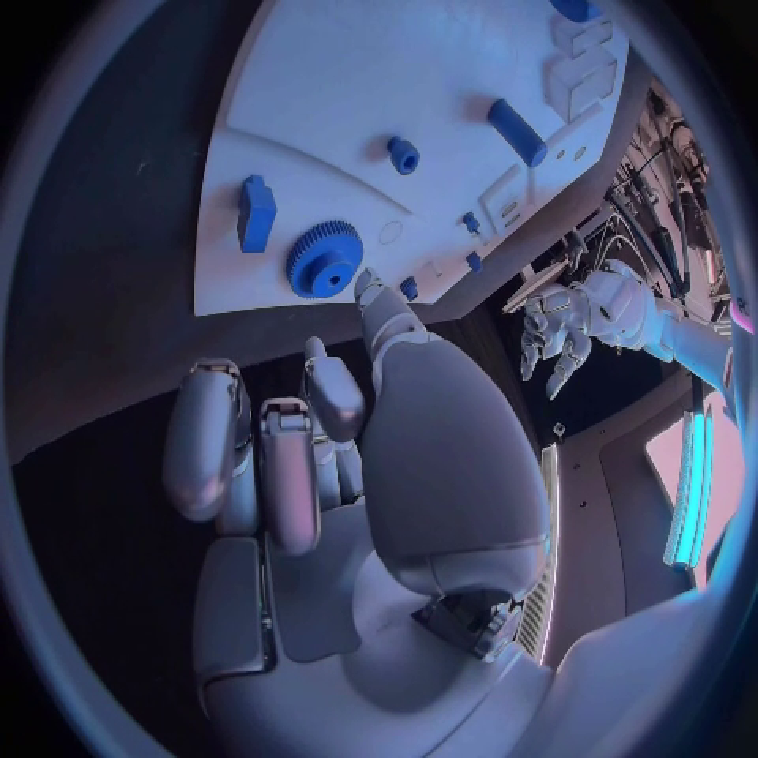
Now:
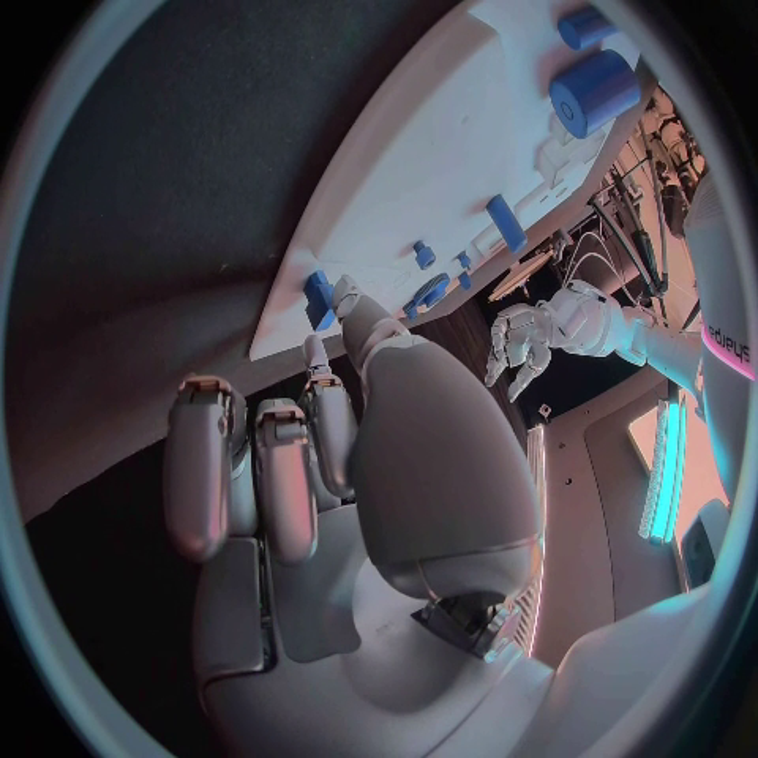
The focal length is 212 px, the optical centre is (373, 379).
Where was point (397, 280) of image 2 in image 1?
[383, 230]
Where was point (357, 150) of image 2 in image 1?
out of view
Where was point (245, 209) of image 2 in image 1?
[155, 87]
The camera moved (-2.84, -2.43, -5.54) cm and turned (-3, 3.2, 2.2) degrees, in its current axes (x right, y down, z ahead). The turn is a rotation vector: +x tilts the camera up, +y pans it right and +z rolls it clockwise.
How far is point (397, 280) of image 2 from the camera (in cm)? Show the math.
In image 1: (383, 230)
Lens distortion: too large to triangulate
Depth by eye ≈ 20.7 cm
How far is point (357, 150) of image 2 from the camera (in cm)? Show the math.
In image 1: out of view, so can't triangulate
Depth by eye ≈ 6.2 cm
